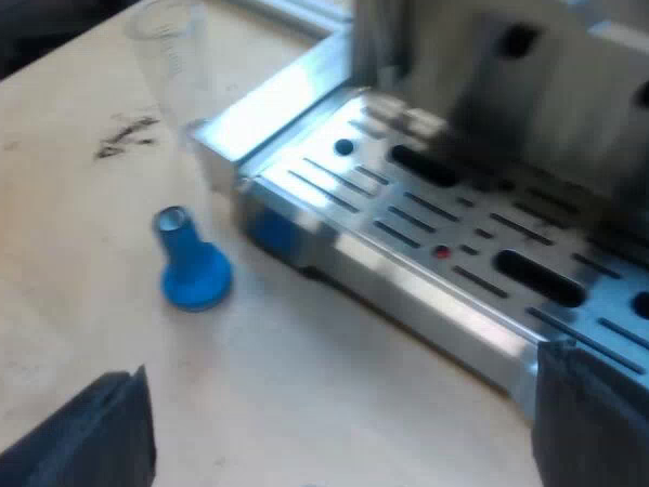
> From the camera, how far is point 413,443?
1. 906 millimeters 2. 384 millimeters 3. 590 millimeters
2. 384 millimeters
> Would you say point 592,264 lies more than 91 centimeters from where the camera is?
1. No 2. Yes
1. No
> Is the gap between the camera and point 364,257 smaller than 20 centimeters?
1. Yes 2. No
2. No
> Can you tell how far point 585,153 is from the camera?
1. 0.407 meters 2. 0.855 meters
1. 0.407 meters
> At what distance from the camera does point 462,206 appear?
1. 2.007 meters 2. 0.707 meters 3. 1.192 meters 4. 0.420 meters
4. 0.420 meters
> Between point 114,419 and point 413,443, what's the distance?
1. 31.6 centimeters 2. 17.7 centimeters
1. 31.6 centimeters
